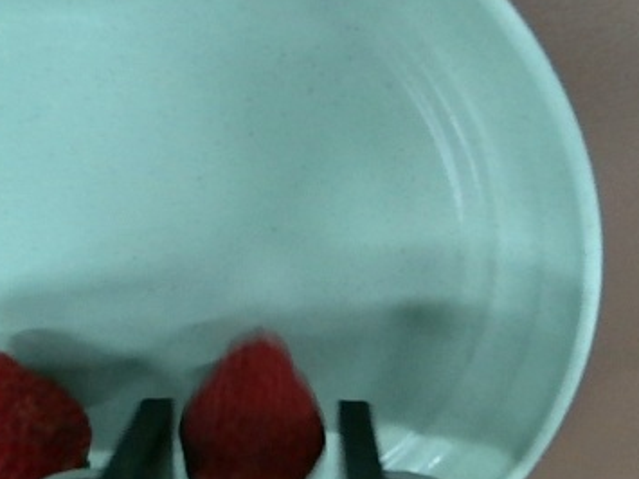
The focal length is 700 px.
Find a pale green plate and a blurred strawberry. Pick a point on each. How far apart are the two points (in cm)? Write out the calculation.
Pale green plate: at (168, 62), depth ≈ 12.9 cm
Blurred strawberry: at (249, 434), depth ≈ 13.8 cm
Offset in the image plane ≈ 7.4 cm
Depth offset = 13.8 - 12.9 = 0.9 cm
Straight-line distance = sqrt(offset in the image plane^2 + depth offset^2) = sqrt(7.4^2 + 0.9^2) = 7.5 cm
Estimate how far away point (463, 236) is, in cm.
14.5
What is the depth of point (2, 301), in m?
0.15
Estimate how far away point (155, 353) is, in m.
0.16
